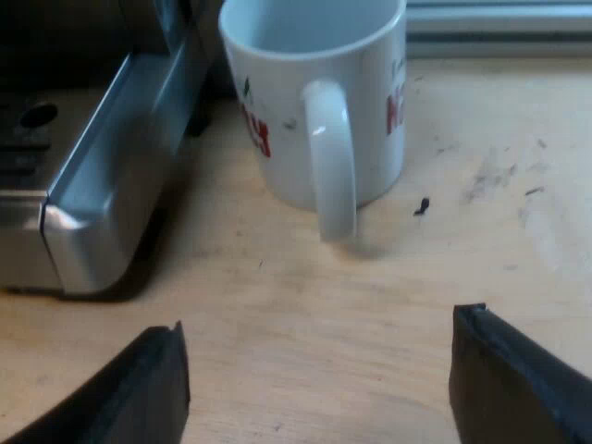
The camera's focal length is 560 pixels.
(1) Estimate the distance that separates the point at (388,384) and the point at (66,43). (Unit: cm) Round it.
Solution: 25 centimeters
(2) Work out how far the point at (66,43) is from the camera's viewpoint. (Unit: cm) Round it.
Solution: It's roughly 31 centimeters from the lens.
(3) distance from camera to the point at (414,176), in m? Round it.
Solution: I'd say 0.31 meters.
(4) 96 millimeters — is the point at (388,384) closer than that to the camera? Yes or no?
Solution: No.
